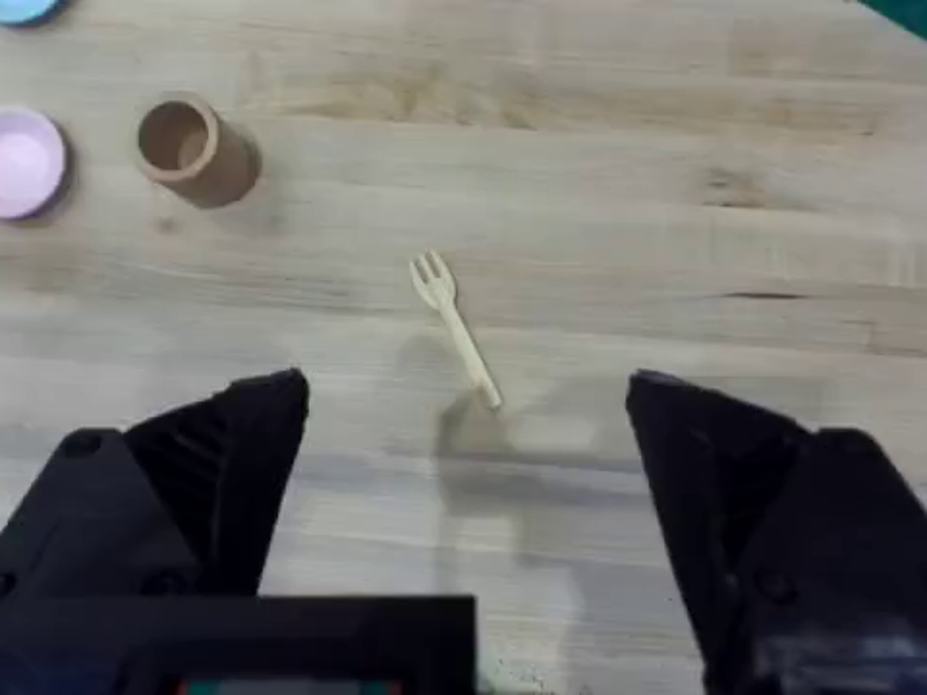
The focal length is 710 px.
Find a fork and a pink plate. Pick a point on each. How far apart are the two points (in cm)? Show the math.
Fork: pixel (427, 269), depth ≈ 47.2 cm
Pink plate: pixel (12, 147), depth ≈ 49.3 cm
Offset across the image ≈ 30.4 cm
Depth offset = 49.3 − 47.2 = 2.1 cm
Total distance = √(offset across the image² + depth offset²) = √(30.4² + 2.1²) = 30.5 cm
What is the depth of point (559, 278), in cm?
46.9
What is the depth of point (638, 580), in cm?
44.9
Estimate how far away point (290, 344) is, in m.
0.474
